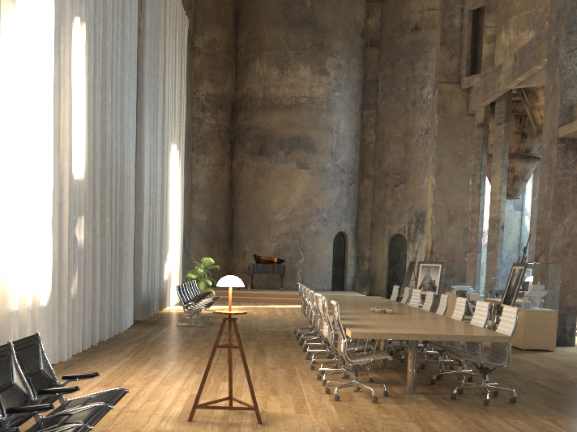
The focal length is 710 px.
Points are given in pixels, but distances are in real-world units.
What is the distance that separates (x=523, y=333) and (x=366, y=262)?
16.3 m

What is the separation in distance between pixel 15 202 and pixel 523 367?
715cm

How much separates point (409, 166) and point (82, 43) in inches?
744

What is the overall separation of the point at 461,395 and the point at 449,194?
43.0 ft

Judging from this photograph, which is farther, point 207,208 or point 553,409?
point 207,208

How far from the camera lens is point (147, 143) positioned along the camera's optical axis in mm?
15355

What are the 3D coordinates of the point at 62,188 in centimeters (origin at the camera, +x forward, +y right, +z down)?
(890, -275, -33)

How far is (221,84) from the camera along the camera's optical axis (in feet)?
91.1

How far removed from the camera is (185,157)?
24.4 m

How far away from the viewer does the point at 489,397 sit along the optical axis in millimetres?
7163

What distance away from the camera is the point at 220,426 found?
19.3 ft

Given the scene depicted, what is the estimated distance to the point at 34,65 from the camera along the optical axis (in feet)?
25.7

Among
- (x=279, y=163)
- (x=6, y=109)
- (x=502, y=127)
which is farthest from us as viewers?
(x=279, y=163)

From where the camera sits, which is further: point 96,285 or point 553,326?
point 553,326

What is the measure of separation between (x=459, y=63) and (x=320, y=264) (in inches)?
363

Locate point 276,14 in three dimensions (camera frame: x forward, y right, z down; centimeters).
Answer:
(2716, -41, -716)

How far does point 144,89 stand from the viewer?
1514cm

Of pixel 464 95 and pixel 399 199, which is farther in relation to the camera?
pixel 399 199

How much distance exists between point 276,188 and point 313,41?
5.40 meters

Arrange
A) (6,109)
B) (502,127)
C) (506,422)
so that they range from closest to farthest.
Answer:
(506,422)
(6,109)
(502,127)

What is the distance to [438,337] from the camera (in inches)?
271

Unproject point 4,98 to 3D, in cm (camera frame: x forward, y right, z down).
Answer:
(695, -265, -108)

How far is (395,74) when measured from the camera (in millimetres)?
28002
